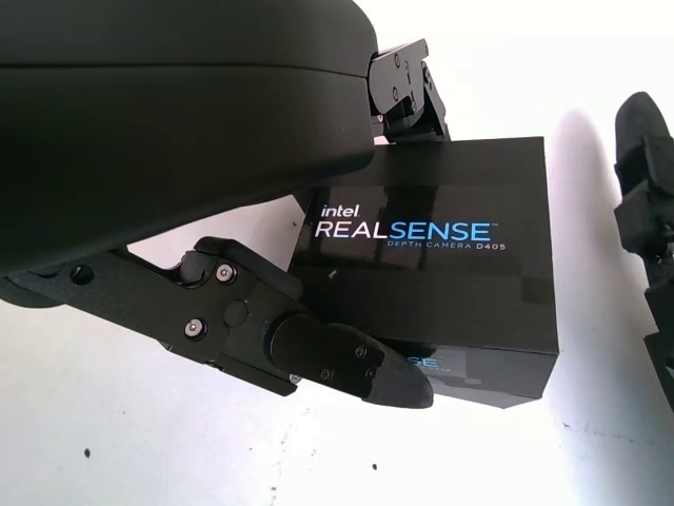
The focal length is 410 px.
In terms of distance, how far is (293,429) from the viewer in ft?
0.634

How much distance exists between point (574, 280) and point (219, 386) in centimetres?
18.7

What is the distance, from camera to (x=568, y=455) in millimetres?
182

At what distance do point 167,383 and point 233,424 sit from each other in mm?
39

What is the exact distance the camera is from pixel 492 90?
248 mm

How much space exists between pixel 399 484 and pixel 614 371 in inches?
4.49

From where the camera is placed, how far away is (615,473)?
17.8 cm

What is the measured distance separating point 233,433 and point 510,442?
12.8 cm

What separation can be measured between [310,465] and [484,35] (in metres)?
0.269

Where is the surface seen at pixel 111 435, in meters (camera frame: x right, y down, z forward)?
(-0.106, 0.088, 0.192)

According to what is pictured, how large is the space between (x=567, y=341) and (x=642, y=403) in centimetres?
4.0

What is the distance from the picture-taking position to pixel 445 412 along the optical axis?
0.192 meters

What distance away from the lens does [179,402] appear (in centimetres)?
20.0

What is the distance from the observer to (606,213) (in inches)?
8.70

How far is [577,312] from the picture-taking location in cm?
20.4

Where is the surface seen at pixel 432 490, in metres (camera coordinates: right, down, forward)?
(0.042, 0.105, 0.179)

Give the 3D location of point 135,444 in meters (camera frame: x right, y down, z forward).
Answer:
(-0.094, 0.091, 0.191)

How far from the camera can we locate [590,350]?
0.648 ft
